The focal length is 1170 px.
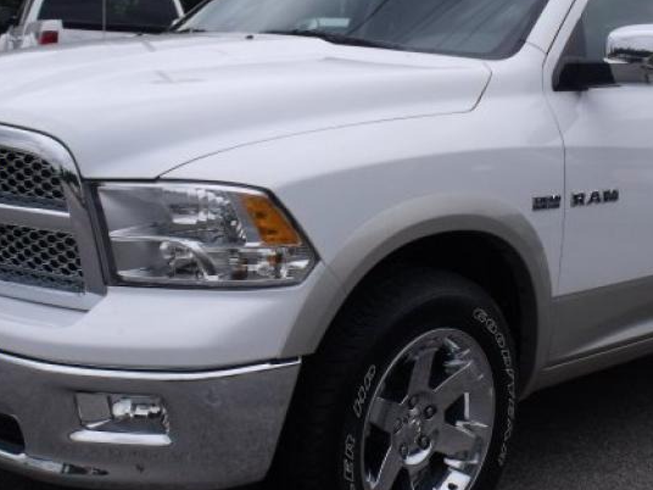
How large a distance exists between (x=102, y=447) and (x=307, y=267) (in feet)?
2.01

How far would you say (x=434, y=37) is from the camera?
368 cm

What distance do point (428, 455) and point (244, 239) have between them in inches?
35.9

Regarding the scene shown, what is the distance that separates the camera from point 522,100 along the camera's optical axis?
3427 mm

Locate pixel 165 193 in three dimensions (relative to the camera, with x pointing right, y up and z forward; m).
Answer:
(-0.37, 0.12, 2.67)

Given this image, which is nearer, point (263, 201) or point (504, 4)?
point (263, 201)

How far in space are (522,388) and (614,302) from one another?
1.48 feet

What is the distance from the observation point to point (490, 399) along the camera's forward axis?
3.30m

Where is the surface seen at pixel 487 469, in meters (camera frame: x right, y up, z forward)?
(0.46, -0.64, 3.34)

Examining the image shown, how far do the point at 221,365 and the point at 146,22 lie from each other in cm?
1074

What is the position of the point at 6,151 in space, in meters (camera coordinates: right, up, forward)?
(-0.77, 0.22, 2.83)

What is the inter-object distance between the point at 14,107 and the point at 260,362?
860mm

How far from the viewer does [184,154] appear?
2708mm

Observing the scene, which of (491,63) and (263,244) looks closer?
(263,244)

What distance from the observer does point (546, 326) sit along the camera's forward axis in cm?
353

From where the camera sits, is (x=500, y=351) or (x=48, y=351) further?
(x=500, y=351)

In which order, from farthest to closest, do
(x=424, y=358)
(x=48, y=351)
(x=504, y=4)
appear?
(x=504, y=4) → (x=424, y=358) → (x=48, y=351)

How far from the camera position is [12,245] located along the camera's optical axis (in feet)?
9.48

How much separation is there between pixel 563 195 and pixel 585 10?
2.25ft

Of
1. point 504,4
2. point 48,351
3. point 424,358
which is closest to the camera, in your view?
point 48,351

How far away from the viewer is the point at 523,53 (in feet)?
11.5

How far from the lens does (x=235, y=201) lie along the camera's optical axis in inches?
105

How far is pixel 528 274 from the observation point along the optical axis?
134 inches
